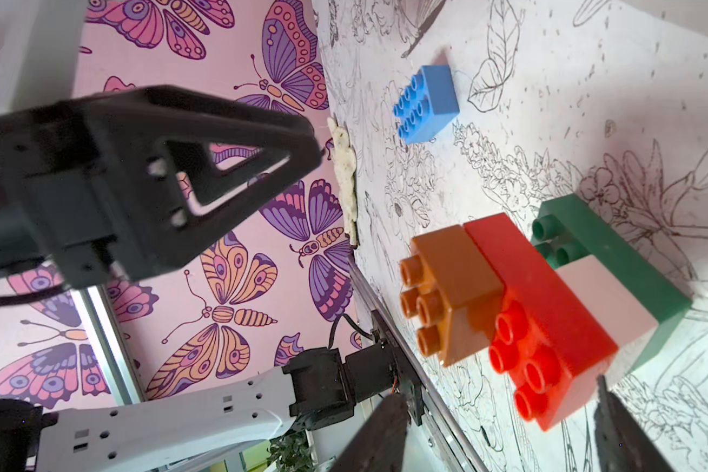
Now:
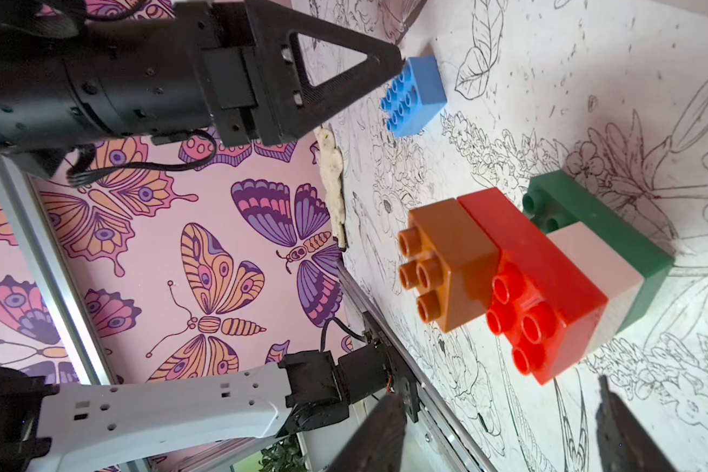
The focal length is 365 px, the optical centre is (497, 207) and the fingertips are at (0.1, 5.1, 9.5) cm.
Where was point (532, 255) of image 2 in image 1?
[538, 293]
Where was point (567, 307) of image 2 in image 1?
[573, 356]
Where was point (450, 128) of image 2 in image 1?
[462, 139]
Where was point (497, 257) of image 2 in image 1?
[501, 294]
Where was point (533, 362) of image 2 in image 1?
[536, 409]
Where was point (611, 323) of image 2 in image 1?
[619, 369]
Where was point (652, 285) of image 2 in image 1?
[666, 328]
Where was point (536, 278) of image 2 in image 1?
[541, 320]
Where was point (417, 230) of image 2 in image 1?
[419, 259]
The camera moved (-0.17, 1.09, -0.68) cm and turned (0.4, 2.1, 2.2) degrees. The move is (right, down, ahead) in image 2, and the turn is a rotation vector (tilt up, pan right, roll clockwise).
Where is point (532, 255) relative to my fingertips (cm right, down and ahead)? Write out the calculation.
Match in image 1: (538, 293)
Lens distortion: small
With the camera's turn undone = (538, 293) rotated by (-0.4, -2.1, -2.2) degrees = (528, 294)
Shift in y = 294 - 255 = 39 px
Pixels from centre = 294 - 207 = 87 px
Depth = (focal length × move down - pixels from centre × move ahead) / shift = (365 × 1.09 - 87 × (-0.68)) / 39 = (397.85 - (-59.16)) / 39 = 457.01 / 39 = 11.7 cm
Right of the camera = (x - centre x) × depth / focal length = (532 - 497) × 11.7 / 365 = 1.1 cm
Down from the camera = (y - centre y) × depth / focal length = (255 - 207) × 11.7 / 365 = 1.5 cm
Offset = (right, down, depth) - fingertips = (1.1, 1.5, 11.7) - (0.1, 5.1, 9.5) = (1.0, -3.6, 2.2) cm
Between the fingers? no
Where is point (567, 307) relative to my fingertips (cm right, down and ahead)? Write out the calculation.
Match in image 1: (573, 356)
Lens distortion: small
With the camera's turn undone = (573, 356) rotated by (-0.4, -2.1, -2.2) degrees = (565, 355)
Shift in y = 355 - 307 = 48 px
Pixels from centre = 355 - 207 = 148 px
Depth = (focal length × move down - pixels from centre × move ahead) / shift = (365 × 1.09 - 148 × (-0.68)) / 48 = (397.85 - (-100.64)) / 48 = 498.49 / 48 = 10.4 cm
Right of the camera = (x - centre x) × depth / focal length = (567 - 497) × 10.4 / 365 = 2.0 cm
Down from the camera = (y - centre y) × depth / focal length = (307 - 207) × 10.4 / 365 = 2.8 cm
Offset = (right, down, depth) - fingertips = (2.0, 2.8, 10.4) - (0.1, 5.1, 9.5) = (1.9, -2.3, 0.9) cm
Between the fingers? no
